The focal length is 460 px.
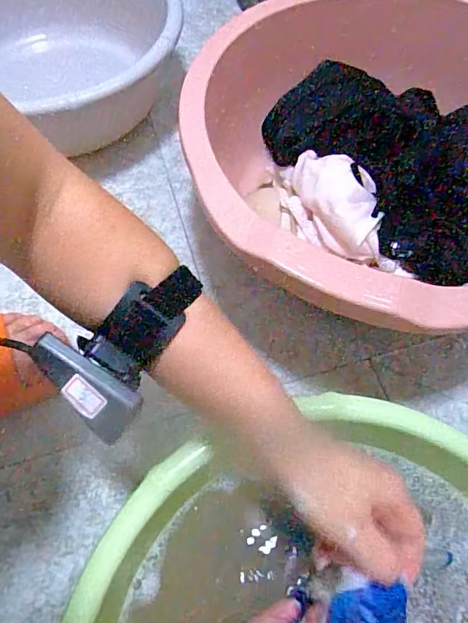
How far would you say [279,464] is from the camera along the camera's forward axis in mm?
260

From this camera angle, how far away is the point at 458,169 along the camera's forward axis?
0.52 metres

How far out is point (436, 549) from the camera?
1.176 feet

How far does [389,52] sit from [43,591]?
680mm

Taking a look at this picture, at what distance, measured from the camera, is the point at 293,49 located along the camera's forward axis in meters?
0.54

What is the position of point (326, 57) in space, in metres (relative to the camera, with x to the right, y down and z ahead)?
(0.118, -0.325, 0.563)

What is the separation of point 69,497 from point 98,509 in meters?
0.03

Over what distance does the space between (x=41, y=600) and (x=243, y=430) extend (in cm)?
28.2

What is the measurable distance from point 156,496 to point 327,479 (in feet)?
0.42

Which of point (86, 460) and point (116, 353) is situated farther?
point (86, 460)

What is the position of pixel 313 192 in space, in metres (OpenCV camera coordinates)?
(0.082, -0.124, 0.465)

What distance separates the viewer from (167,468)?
33.2cm

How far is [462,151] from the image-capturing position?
1.700 feet

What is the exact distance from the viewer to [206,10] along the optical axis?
73.3cm

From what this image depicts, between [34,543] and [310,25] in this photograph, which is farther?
[310,25]

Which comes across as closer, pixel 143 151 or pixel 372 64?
pixel 372 64

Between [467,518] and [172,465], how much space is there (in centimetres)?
23.2

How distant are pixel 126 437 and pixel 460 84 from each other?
1.873 feet

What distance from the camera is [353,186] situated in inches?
17.88

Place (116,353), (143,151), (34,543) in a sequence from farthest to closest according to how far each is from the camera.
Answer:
(143,151) > (34,543) > (116,353)

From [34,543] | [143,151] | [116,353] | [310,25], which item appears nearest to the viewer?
[116,353]

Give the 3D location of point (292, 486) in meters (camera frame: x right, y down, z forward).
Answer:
(0.032, 0.094, 0.259)

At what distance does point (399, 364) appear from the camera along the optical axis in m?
0.51
